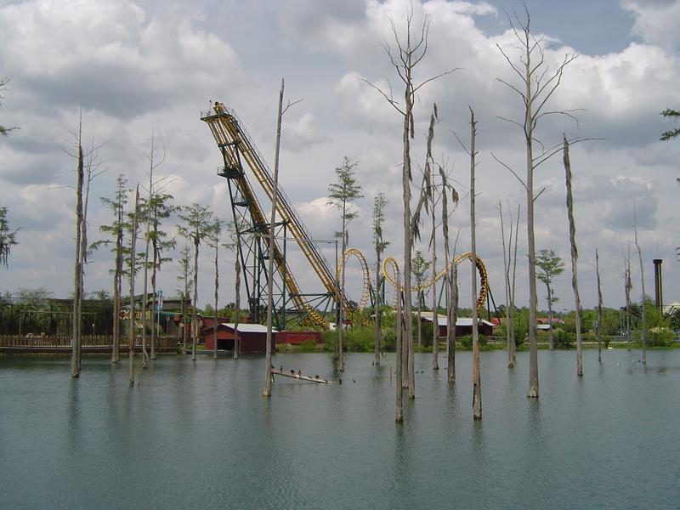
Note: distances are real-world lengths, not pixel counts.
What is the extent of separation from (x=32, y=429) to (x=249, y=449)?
6.49 meters

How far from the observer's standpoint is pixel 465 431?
58.1ft

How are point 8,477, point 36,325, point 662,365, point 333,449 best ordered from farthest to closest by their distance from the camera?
point 36,325 → point 662,365 → point 333,449 → point 8,477

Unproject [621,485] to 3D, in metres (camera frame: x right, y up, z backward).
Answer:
(5.16, -4.23, -12.62)

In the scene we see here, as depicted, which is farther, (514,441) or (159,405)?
(159,405)

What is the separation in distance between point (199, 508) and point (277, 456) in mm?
3920

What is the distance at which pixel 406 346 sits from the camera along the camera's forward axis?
24.9 meters

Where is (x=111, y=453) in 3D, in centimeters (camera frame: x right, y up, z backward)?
(-508, -442, -1534)

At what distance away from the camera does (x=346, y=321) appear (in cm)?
6275

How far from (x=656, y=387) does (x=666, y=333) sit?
41.1 metres

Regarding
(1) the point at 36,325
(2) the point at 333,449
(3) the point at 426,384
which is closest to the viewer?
(2) the point at 333,449

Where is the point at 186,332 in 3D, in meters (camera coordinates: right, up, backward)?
(-12.44, -6.31, -55.84)

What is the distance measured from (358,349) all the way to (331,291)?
18.5ft

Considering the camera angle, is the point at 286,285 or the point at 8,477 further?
the point at 286,285

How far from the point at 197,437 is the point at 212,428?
1.23 m

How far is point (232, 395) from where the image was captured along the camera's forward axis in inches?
1014

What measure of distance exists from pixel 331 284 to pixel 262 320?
348 inches

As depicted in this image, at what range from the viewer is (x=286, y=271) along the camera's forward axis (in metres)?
58.4

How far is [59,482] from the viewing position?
1292 cm

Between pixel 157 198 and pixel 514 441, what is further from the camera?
pixel 157 198

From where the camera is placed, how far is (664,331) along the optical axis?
214ft

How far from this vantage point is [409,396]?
23984 millimetres

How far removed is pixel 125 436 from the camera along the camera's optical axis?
17312 millimetres
